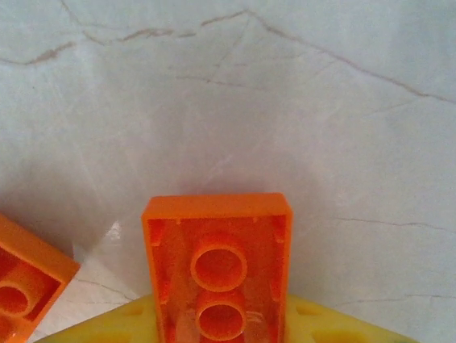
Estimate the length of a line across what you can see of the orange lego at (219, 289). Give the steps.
Real size ~ 3.1 cm
Opposite edges: (153, 289), (286, 289)
Apparent size = 286 - 153 = 133 px
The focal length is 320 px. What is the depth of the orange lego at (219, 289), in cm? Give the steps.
Depth = focal length * real size / apparent size = 320 * 3.1 / 133 = 7.5 cm
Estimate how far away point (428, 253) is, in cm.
8.7
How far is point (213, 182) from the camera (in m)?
0.082
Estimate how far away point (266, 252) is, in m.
0.075
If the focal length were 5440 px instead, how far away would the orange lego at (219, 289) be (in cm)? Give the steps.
Depth = focal length * real size / apparent size = 5440 * 3.1 / 133 = 126.8 cm
